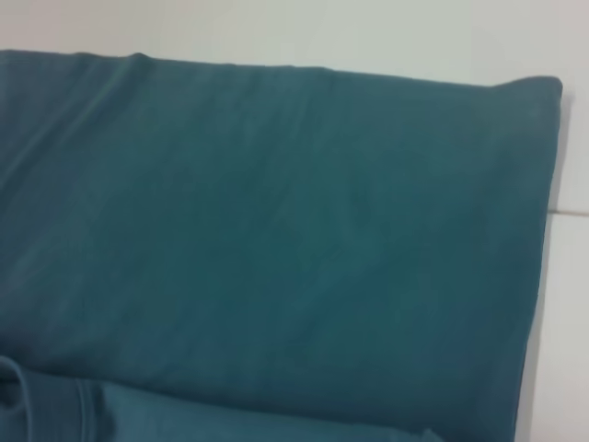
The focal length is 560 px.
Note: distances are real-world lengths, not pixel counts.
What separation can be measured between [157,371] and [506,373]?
0.174 m

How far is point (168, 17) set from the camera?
50.9cm

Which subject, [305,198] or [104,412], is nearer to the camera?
[104,412]

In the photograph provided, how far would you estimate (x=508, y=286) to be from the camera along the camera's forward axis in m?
0.292

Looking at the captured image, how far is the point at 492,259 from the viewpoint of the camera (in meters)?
0.302

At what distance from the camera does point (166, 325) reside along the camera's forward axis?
30.9cm

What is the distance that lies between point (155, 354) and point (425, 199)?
176 millimetres

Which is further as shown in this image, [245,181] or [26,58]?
[26,58]

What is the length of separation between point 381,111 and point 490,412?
8.16 inches

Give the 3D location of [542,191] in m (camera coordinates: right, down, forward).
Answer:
(0.141, -0.019, 0.326)

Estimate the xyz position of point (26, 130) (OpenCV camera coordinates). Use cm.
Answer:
(-20.8, -7.1, 42.8)

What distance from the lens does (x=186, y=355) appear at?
0.970 feet

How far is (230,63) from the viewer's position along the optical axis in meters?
0.450

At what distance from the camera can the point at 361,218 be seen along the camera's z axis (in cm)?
32.7

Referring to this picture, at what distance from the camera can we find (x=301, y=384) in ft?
0.910

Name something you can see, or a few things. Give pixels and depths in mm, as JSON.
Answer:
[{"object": "shirt", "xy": [276, 239], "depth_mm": 332}]

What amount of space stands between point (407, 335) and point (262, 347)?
2.95 inches

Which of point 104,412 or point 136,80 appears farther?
point 136,80
